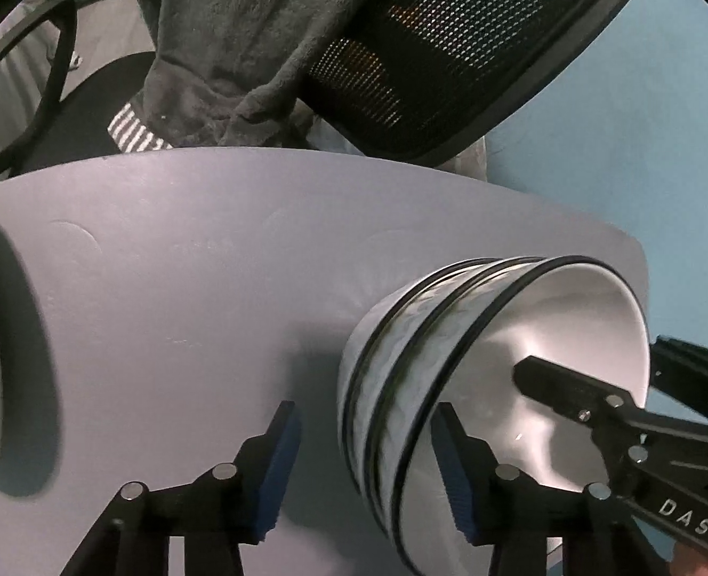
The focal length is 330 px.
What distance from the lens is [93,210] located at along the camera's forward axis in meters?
0.118

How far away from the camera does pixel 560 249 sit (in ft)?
0.667

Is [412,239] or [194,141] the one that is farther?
[194,141]

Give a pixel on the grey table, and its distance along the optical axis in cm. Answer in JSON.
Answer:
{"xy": [179, 295], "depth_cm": 13.5}

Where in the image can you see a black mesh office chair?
[473,55]

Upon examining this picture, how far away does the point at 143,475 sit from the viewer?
127mm

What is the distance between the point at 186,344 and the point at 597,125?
1.616 ft

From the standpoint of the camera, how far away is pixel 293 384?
152 millimetres

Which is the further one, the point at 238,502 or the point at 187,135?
the point at 187,135

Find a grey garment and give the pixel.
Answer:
(222, 49)

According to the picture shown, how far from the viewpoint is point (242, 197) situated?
0.141m

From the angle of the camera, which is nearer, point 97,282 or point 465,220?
point 97,282

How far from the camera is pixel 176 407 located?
0.442ft

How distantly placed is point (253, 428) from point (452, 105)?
24.2 centimetres

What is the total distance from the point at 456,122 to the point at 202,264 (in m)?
0.190

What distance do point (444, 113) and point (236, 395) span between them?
0.230 metres

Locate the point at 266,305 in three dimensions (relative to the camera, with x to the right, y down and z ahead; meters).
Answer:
(-0.040, 0.008, 0.147)

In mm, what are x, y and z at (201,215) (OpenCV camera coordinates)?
(-69, -34, 136)

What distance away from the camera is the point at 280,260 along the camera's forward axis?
0.486 feet

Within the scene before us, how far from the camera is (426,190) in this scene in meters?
0.169
